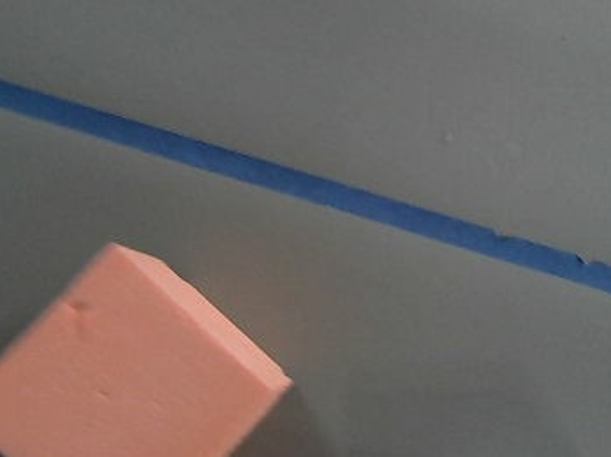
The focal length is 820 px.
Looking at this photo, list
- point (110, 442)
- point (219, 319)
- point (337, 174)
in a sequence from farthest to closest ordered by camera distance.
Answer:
point (337, 174), point (219, 319), point (110, 442)

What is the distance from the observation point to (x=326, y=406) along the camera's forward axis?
0.939 ft

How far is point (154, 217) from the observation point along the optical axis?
0.980ft

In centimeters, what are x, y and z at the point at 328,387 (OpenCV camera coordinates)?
(0.8, 5.5, 28.7)

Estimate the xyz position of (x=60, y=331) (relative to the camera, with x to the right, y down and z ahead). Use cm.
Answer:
(-6.7, 2.8, 23.8)

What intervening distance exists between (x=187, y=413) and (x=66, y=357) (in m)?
0.037

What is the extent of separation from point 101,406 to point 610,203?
183 millimetres

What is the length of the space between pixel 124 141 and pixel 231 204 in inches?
1.77

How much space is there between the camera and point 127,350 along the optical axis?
0.235 metres

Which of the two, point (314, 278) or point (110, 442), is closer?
point (110, 442)

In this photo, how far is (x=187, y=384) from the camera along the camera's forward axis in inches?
9.17

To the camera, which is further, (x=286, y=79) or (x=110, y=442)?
(x=286, y=79)

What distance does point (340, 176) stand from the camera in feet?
0.970

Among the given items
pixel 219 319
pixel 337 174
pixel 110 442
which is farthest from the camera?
pixel 337 174

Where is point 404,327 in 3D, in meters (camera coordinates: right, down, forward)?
(0.035, 0.035, 0.288)

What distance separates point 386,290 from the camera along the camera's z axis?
0.290m

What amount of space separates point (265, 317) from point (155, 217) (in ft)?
0.173

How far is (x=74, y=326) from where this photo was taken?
23.8 centimetres

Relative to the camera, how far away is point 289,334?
290mm

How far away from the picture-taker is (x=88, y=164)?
0.994 feet

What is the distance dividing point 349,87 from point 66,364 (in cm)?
13.6

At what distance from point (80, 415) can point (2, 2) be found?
16.3 cm

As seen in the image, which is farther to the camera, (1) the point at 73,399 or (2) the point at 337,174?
(2) the point at 337,174
